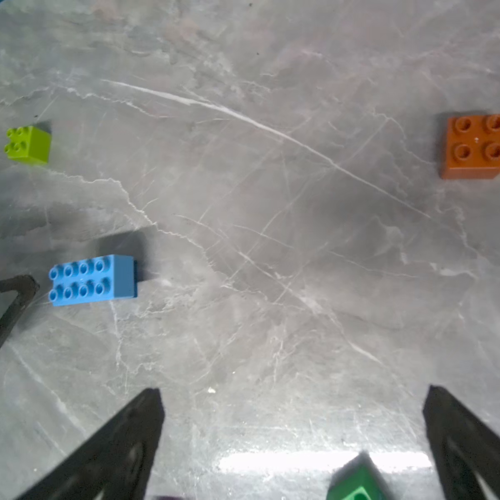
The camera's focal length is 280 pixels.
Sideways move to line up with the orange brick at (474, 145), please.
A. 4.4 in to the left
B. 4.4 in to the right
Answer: B.
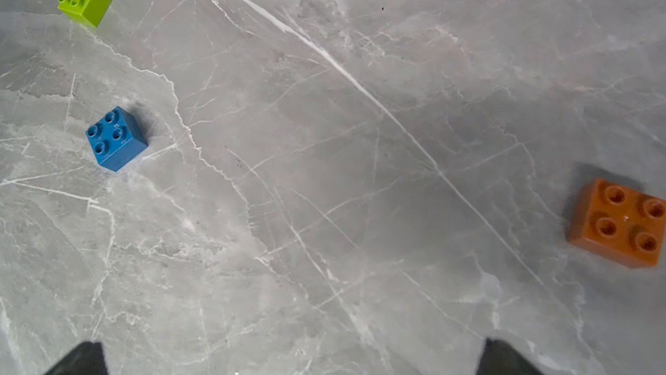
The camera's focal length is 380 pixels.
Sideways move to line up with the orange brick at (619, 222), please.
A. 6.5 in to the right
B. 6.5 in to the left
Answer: A.
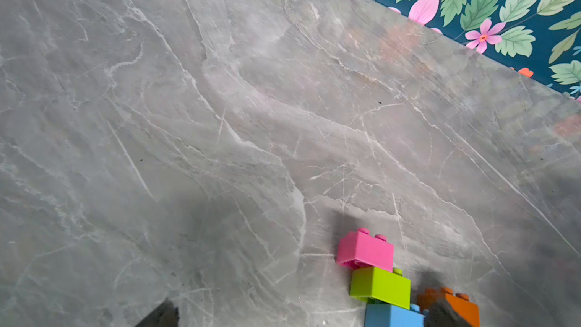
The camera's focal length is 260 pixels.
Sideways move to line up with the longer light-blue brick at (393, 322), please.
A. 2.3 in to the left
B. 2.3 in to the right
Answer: B.
